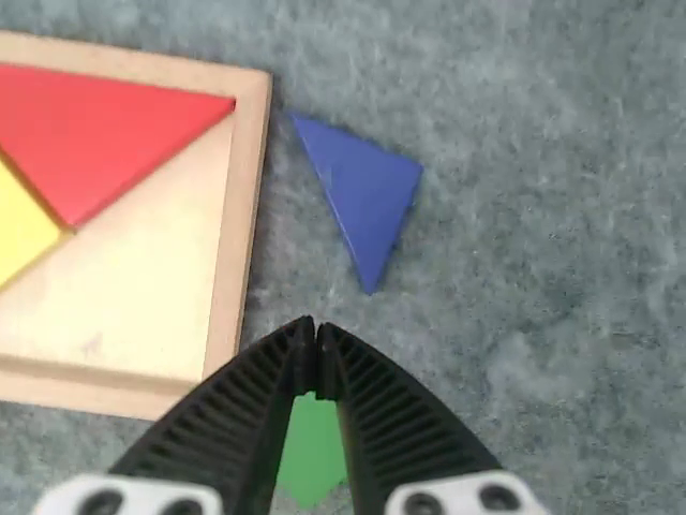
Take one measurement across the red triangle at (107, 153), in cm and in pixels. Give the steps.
Real size ≈ 4.3 cm
Edge pixels: (99, 210), (118, 80)
Size in pixels = √((118 − 99)² + (210 − 80)²) = 131 px
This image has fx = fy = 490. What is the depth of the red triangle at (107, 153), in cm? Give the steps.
Distance = focal length × real size ÷ size in pixels = 490 × 4.3 ÷ 131 = 16.1 cm
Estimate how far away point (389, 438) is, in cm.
8.8
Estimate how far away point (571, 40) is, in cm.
16.5
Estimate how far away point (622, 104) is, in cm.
16.8
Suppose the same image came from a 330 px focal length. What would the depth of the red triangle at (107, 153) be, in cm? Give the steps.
Distance = focal length × real size ÷ size in pixels = 330 × 4.3 ÷ 131 = 10.8 cm
